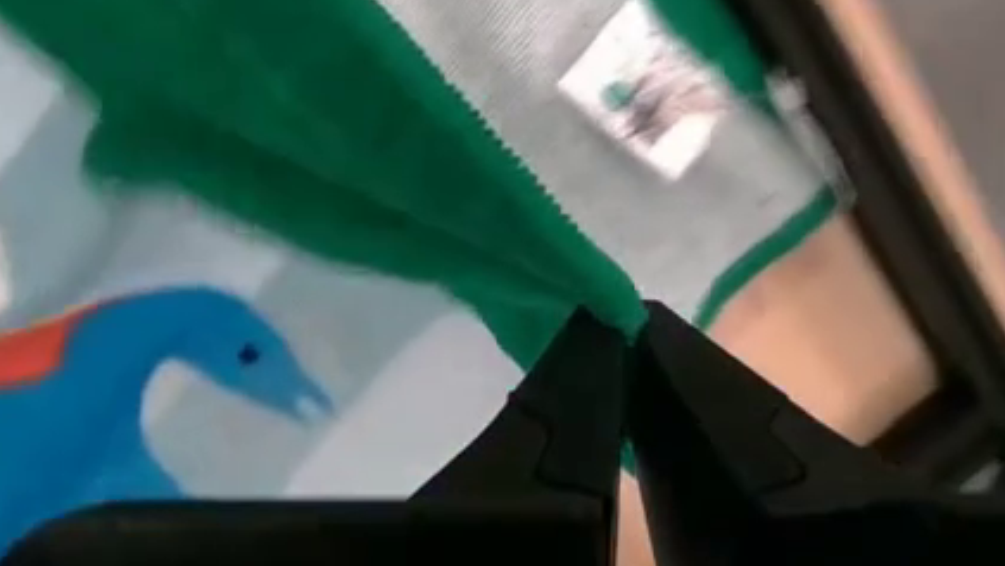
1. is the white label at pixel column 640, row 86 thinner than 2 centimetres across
No
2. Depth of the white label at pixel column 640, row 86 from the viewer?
22.3 centimetres
